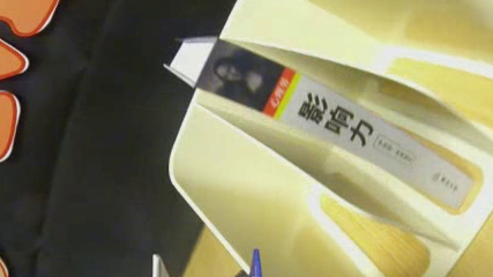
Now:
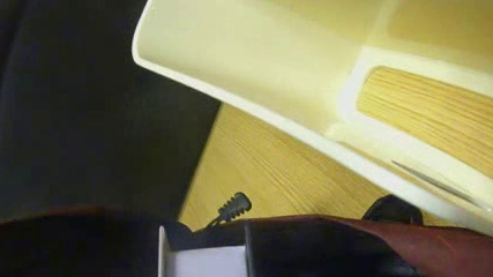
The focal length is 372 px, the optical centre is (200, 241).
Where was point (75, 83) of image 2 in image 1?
[118, 154]
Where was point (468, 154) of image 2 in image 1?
[376, 251]
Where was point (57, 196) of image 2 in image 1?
[100, 236]
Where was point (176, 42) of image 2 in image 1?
[200, 168]
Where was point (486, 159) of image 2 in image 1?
[386, 257]
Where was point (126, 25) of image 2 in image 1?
[157, 109]
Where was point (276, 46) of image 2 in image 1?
[266, 164]
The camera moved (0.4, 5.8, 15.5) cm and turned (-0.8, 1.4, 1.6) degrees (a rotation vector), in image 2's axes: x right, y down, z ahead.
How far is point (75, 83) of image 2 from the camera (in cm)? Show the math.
Match in image 1: (118, 154)
Lens distortion: too large to triangulate
Depth by eye: about 38.9 cm
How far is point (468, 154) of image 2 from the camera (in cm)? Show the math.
Match in image 1: (376, 251)
Lens distortion: too large to triangulate
Depth by eye: about 16.4 cm
